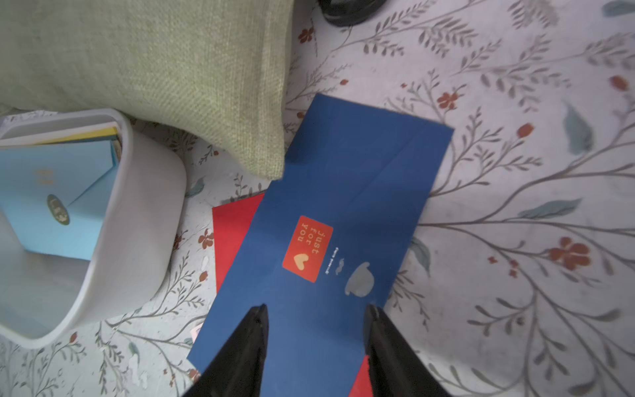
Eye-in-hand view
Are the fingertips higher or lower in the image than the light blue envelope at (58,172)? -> lower
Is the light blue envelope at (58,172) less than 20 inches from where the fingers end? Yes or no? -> yes
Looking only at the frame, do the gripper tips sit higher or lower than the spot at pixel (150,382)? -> higher
